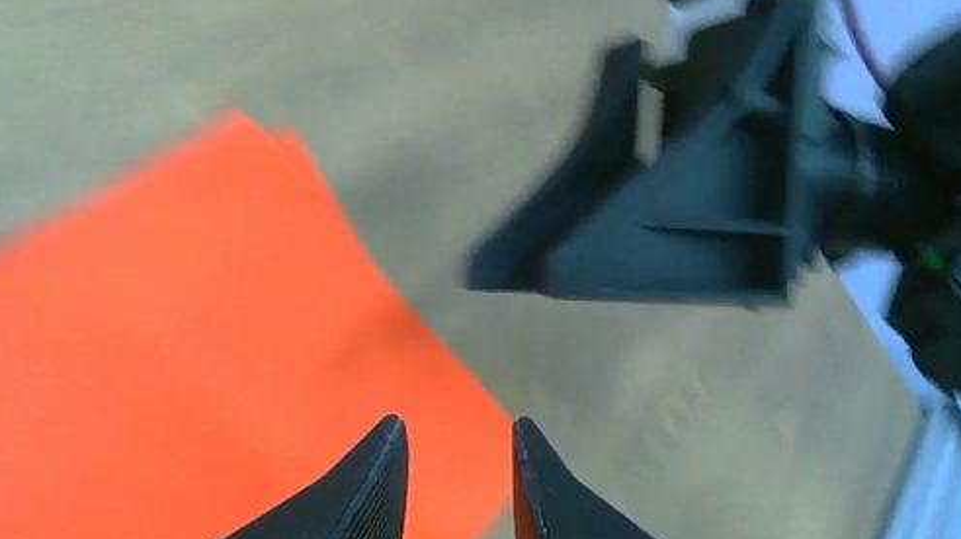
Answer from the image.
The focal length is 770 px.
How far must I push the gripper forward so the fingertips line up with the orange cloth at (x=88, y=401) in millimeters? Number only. 80
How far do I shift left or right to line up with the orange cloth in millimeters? left: 140
